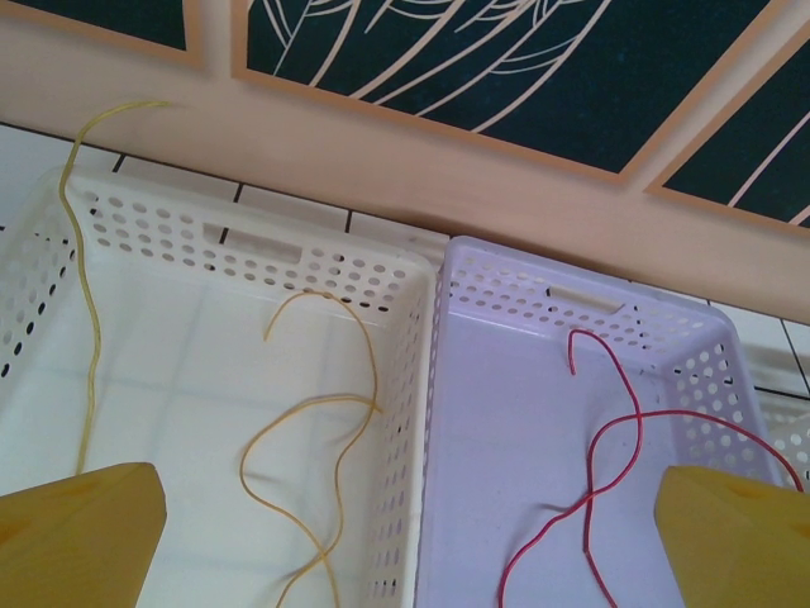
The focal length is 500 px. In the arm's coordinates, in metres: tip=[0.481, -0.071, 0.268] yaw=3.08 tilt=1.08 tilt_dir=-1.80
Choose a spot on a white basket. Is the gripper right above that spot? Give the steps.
White basket: pixel (193, 380)
Spot straight below the gripper: (277, 591)
Offset right in the image ≈ -0.075 m
Offset up in the image ≈ 0.125 m
Image right, in the arm's axes = (cos(yaw), sin(yaw)) = (cos(3.08), sin(3.08)) = (-0.998, 0.062)
Image up, in the arm's axes = (-sin(yaw), cos(yaw)) = (-0.062, -0.998)
Move = offset right × image right + offset up × image up = -0.075 × (-0.998, 0.062) + 0.125 × (-0.062, -0.998) = (0.067, -0.129) m
Goal = tip + move = (0.481, -0.071) + (0.067, -0.129) = (0.548, -0.200) m
Distance to move = √(0.067² + (-0.129)²) = 0.145 m
Lined up (within 0.02 m)? 0.145 ≥ 0.02, so no
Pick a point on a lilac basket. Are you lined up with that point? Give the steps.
Lilac basket: pixel (513, 421)
Spot straight below the gripper: (277, 591)
Offset right in the image ≈ 0.166 m
Offset up in the image ≈ 0.121 m
Image right, in the arm's axes = (cos(yaw), sin(yaw)) = (cos(3.08), sin(3.08)) = (-0.998, 0.062)
Image up, in the arm's axes = (-sin(yaw), cos(yaw)) = (-0.062, -0.998)
Move = offset right × image right + offset up × image up = 0.166 × (-0.998, 0.062) + 0.121 × (-0.062, -0.998) = (-0.173, -0.110) m
Goal = tip + move = (0.481, -0.071) + (-0.173, -0.110) = (0.308, -0.181) m
Distance to move = √((-0.173)² + (-0.110)²) = 0.205 m
Lined up (within 0.02 m)? 0.205 ≥ 0.02, so no
